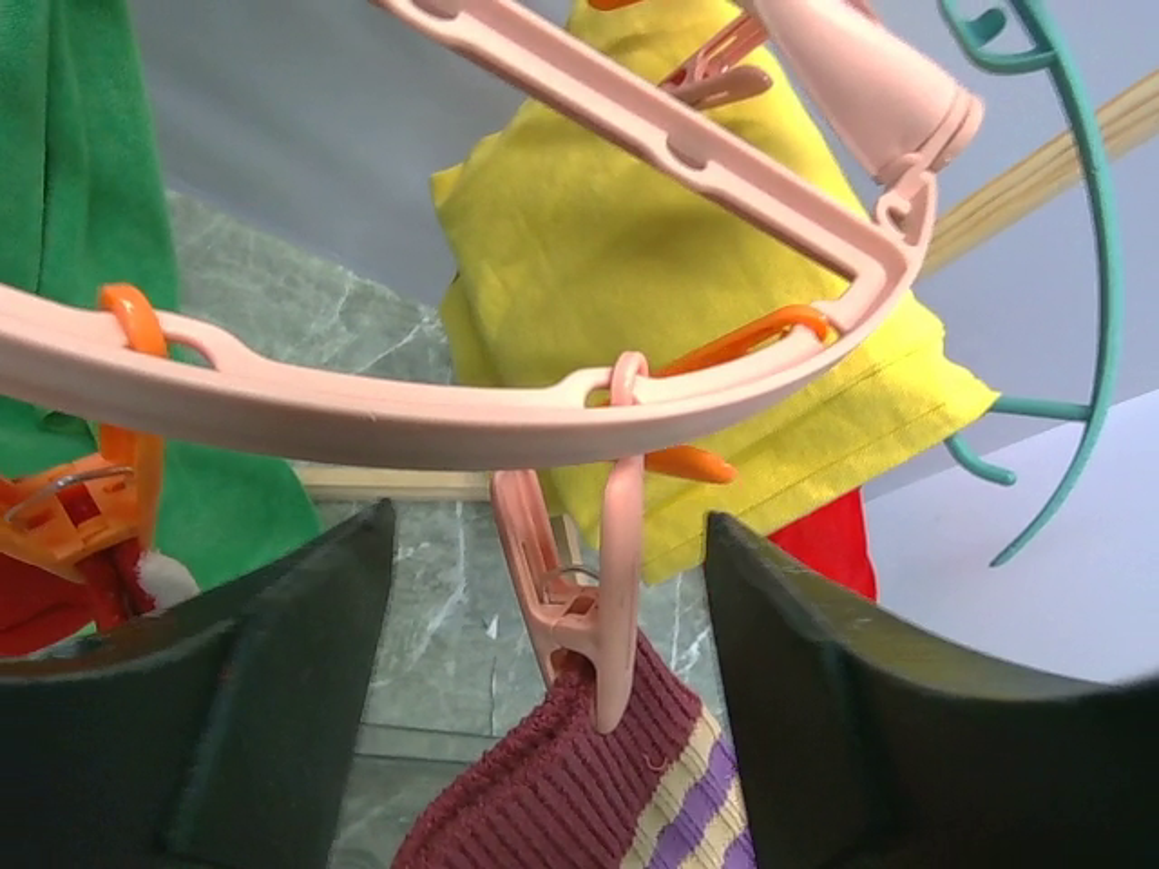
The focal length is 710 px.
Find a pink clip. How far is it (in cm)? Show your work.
Pixel: (710, 80)
Opposite edges: (703, 45), (748, 97)
Size in the image = √((748 − 703)² + (97 − 45)²) = 69 px
True size ≈ 2.9 cm
Distance from the camera = focal length × true size ÷ size in the image = 710 × 2.9 ÷ 69 = 29.8 cm
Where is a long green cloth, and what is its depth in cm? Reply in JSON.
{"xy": [82, 194], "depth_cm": 34.1}
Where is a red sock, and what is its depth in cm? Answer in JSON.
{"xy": [826, 542], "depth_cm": 83.8}
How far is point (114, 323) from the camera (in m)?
0.08
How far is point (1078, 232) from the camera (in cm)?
60.7
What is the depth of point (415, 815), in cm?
46.1
